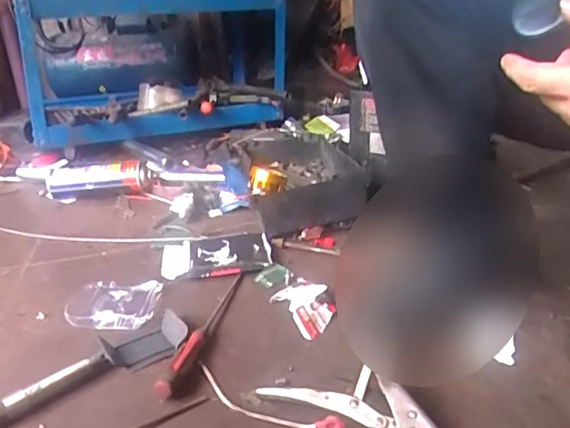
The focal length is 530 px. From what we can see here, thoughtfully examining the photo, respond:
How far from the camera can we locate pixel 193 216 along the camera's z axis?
1.074m

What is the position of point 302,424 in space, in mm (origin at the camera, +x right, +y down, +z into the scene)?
(19, 220, 555)

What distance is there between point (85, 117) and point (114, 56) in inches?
15.89

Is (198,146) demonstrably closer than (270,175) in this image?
No

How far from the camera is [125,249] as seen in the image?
0.952m

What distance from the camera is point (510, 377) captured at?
0.615m

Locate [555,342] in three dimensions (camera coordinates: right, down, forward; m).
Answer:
(0.337, 0.160, 0.662)

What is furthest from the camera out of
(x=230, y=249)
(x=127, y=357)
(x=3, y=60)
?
(x=3, y=60)

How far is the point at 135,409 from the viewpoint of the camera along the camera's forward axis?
0.589m

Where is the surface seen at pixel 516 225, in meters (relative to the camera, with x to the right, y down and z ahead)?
(0.461, 0.022, 1.058)

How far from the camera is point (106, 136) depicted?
59.83 inches

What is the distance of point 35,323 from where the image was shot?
2.422 feet

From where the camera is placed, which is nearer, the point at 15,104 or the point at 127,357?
the point at 127,357

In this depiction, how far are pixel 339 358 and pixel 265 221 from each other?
1.349 feet

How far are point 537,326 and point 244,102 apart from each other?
110.9cm

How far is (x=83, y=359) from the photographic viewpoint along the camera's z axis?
0.630 meters

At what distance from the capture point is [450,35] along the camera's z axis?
2.118 ft

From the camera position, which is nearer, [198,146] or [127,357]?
[127,357]

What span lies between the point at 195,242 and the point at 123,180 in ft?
1.118

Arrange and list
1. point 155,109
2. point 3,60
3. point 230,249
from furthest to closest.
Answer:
1. point 3,60
2. point 155,109
3. point 230,249

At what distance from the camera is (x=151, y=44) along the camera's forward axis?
183.3 centimetres

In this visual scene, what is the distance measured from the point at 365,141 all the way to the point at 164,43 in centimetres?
109.3

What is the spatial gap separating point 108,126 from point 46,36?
56.5 cm
